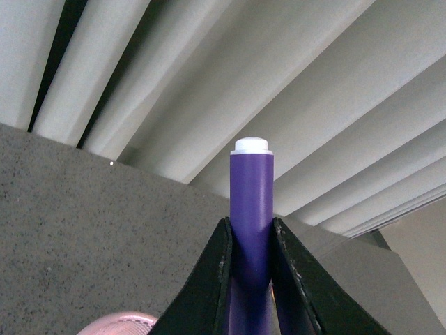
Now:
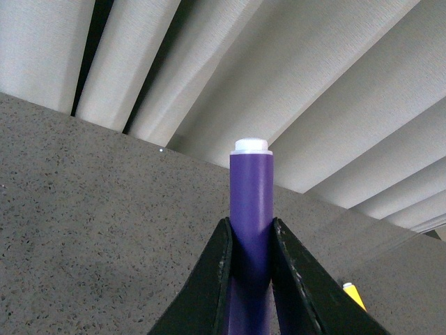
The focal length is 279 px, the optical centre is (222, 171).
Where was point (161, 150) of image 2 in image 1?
[111, 163]
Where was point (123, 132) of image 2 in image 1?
[77, 147]
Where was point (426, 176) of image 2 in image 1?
[348, 189]
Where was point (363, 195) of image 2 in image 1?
[296, 205]
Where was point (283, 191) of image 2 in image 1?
[225, 200]
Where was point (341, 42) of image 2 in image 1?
[259, 84]
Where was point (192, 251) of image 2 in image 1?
[133, 251]
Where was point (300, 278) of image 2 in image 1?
on the gripper
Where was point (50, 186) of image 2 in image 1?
[6, 195]
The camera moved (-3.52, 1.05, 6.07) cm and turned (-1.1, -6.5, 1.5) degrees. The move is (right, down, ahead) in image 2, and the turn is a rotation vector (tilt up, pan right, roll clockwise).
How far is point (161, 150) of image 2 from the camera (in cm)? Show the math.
Same point in image 1: (111, 163)
Lens distortion: small
With the camera's turn undone = (111, 163) rotated by (1.1, 6.5, -1.5) degrees = (146, 160)
Disparity in x = 146 − 161 = -15 px
Pixels from centre = 146 − 222 = -76 px
Depth = (focal length × move right − pixels from centre × move ahead) ÷ disparity = (279 × (-3.52) − (-76) × 6.07) ÷ (-15) = (-982.08 − (-461.32)) ÷ (-15) = -520.76 ÷ (-15) = 34.7 cm
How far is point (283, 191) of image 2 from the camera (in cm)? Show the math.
Same point in image 1: (225, 200)
Lens distortion: small
With the camera's turn undone = (225, 200) rotated by (1.1, 6.5, -1.5) degrees = (257, 194)
Disparity in x = 257 − 283 = -26 px
Pixels from centre = 257 − 222 = 35 px
Depth = (focal length × move right − pixels from centre × move ahead) ÷ disparity = (279 × (-3.52) − 35 × 6.07) ÷ (-26) = (-982.08 − 212.45) ÷ (-26) = -1194.53 ÷ (-26) = 45.9 cm
